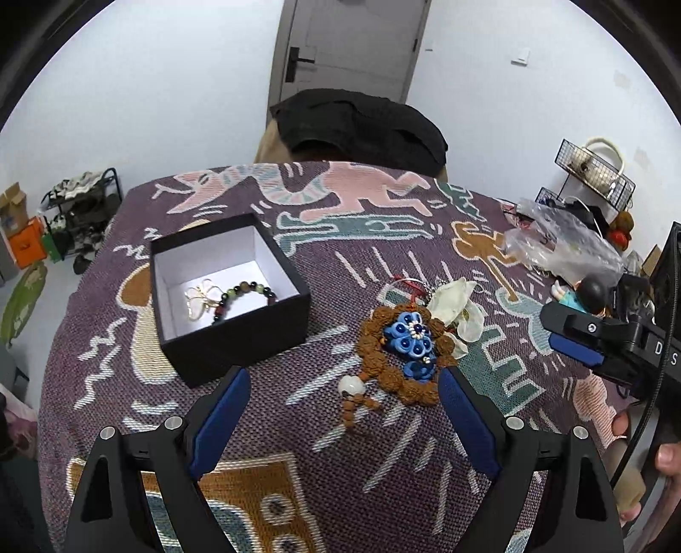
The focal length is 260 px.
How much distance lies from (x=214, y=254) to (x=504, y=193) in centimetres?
113.5

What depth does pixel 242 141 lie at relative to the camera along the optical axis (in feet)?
4.29

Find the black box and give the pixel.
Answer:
(230, 298)

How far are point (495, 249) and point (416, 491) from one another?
389 mm

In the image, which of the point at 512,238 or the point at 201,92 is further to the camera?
the point at 201,92

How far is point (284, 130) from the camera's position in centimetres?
50.0

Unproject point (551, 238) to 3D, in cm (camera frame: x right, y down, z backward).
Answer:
(39.4, -11.0, -37.0)

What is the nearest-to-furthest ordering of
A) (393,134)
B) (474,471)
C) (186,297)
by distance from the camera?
1. (474,471)
2. (186,297)
3. (393,134)

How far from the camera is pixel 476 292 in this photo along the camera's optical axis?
0.29 m

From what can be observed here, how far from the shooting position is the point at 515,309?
289mm

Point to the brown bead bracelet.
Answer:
(390, 380)

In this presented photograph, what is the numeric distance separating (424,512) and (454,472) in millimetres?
39

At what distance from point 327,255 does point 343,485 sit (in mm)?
229

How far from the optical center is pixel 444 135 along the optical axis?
1154 millimetres

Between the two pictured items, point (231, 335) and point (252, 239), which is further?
point (252, 239)

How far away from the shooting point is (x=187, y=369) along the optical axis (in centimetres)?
14.5

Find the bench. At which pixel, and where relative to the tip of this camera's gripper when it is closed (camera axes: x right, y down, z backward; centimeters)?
[298,426], offset (-3.0, 5.4, -3.2)

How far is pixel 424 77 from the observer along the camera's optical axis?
44.70 inches

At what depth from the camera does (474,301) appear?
284 millimetres

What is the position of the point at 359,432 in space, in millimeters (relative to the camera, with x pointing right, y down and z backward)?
(12, 95, -166)
